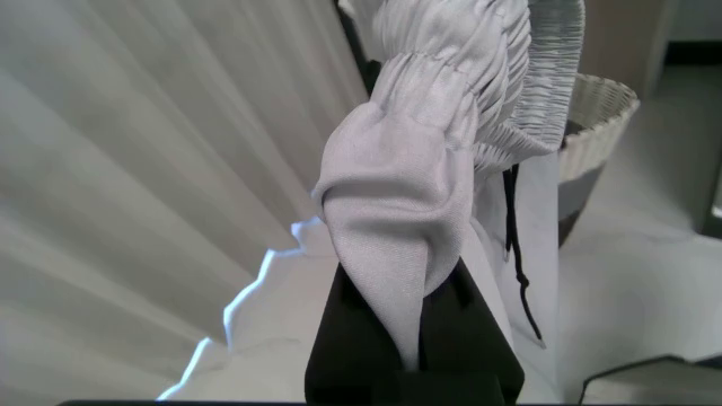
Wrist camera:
Input: For this image, determine the depth of pixel column 50, row 303. (in inches) Number only.
Output: 34.9
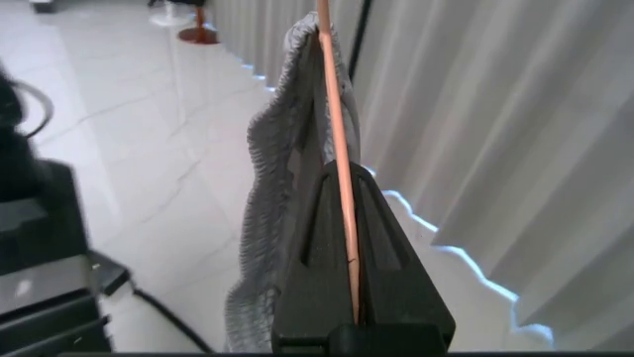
Input: For this image, determine the depth of pixel column 498, row 139. (in inches) Number only.
Output: 44.4
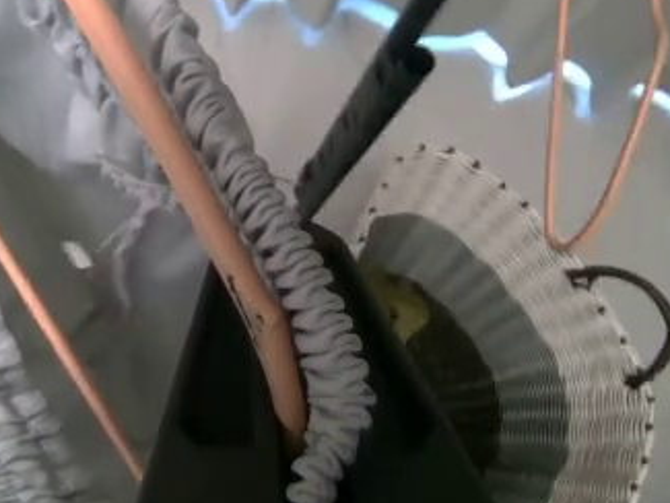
Input: For this image, determine the depth of pixel column 376, row 85. (in inches) Number only.
Output: 20.0
